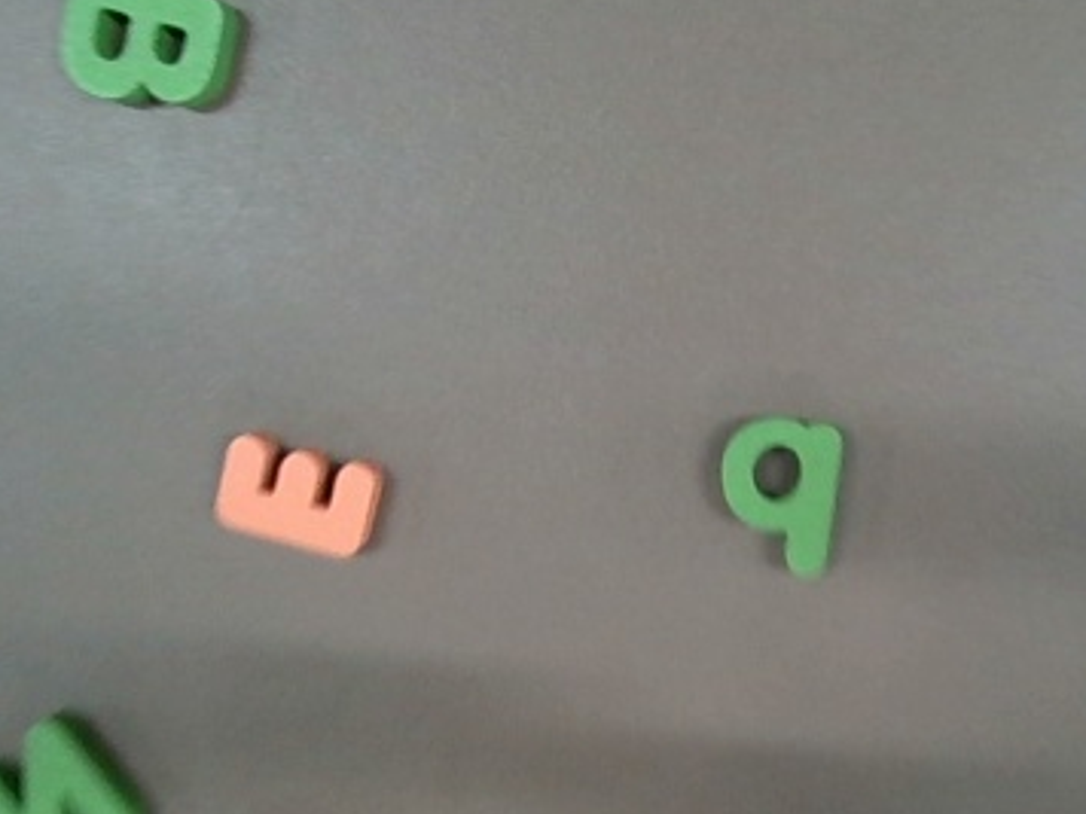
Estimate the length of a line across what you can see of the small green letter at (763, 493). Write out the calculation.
Actual span ≈ 2.3 cm
Edge pixels: (725, 489), (834, 503)
Apparent span = √((834 − 725)² + (503 − 489)²) = 110 px
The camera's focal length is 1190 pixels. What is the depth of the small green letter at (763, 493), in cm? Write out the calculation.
Distance from the camera = focal length × actual span ÷ apparent span = 1190 × 2.3 ÷ 110 = 24.9 cm
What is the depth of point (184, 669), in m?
0.263
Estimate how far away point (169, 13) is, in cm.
23.4
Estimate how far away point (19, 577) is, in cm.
26.0
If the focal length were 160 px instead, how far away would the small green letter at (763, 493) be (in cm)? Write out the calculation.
Distance from the camera = focal length × actual span ÷ apparent span = 160 × 2.3 ÷ 110 = 3.3 cm
